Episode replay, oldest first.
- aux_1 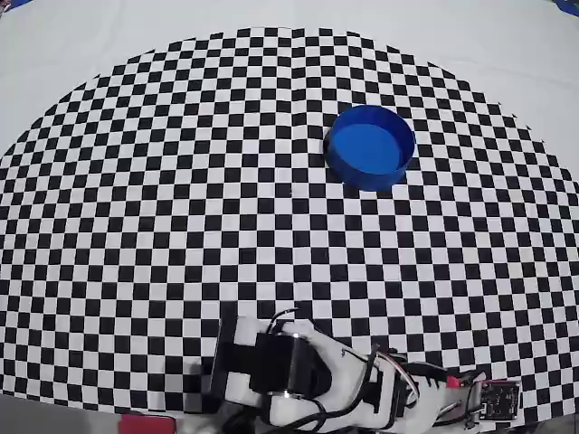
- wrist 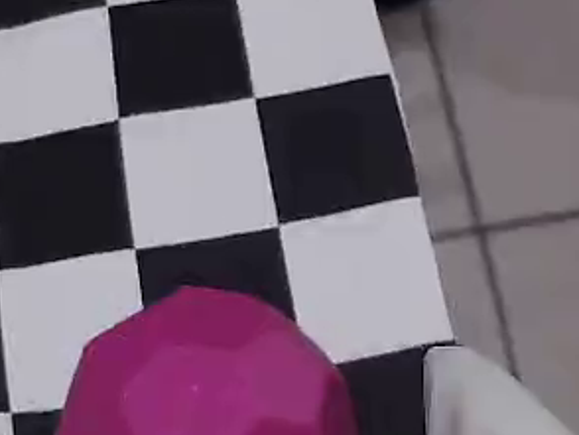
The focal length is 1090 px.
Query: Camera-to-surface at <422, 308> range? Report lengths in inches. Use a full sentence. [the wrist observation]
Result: The distance from the camera to the surface at <422, 308> is 5.7 inches.
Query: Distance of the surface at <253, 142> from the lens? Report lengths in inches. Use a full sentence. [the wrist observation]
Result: By my estimate, the surface at <253, 142> is 6.1 inches from the camera.
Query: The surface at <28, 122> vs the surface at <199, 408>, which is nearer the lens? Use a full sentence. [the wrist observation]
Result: Between the surface at <28, 122> and the surface at <199, 408>, the one closer to the camera is the surface at <199, 408>.
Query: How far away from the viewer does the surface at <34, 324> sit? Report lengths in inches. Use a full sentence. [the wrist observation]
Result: The distance from the camera to the surface at <34, 324> is 5.7 inches.
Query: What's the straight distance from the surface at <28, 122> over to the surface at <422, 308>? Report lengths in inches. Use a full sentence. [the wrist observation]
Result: The estimated distance from the surface at <422, 308> to the surface at <28, 122> is 2.5 inches.
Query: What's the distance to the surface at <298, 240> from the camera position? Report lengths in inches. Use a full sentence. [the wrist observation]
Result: The estimated depth of the surface at <298, 240> from the camera is 5.9 inches.
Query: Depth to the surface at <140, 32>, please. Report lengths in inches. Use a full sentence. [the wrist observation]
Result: In camera coordinates, the surface at <140, 32> has a depth of 6.4 inches.
